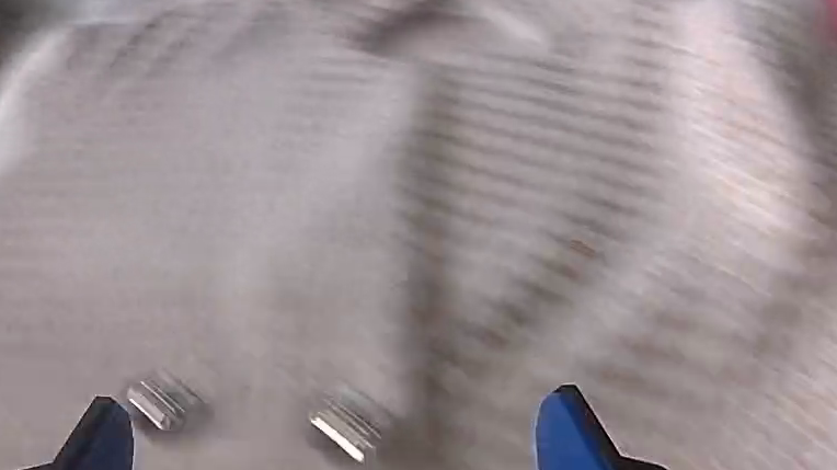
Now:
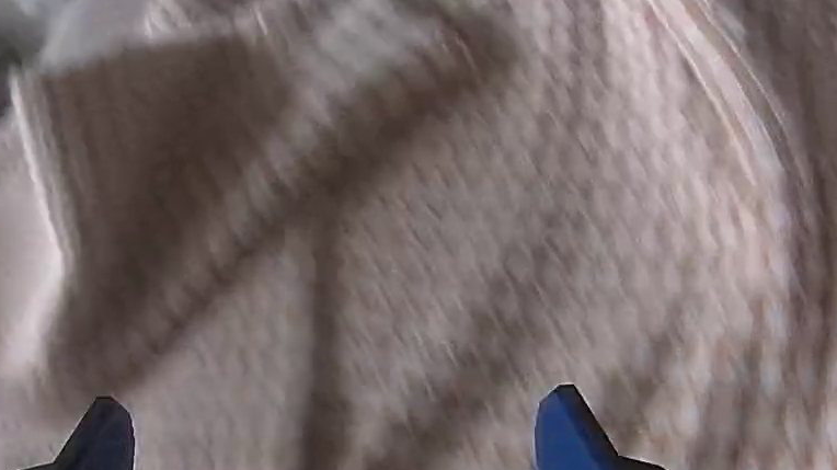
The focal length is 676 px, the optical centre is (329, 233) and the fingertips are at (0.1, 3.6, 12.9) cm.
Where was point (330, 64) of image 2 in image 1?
[425, 51]
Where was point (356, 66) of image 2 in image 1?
[449, 57]
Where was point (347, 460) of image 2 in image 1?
[432, 340]
